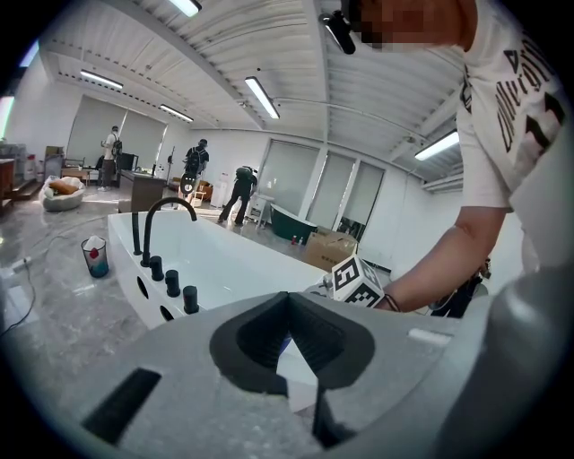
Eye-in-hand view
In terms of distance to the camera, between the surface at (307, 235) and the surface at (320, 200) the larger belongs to the surface at (320, 200).
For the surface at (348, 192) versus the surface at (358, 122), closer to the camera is the surface at (358, 122).
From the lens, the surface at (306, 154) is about 364 centimeters away.
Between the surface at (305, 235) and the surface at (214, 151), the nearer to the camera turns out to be the surface at (305, 235).
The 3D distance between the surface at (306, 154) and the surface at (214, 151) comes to 319 centimeters.
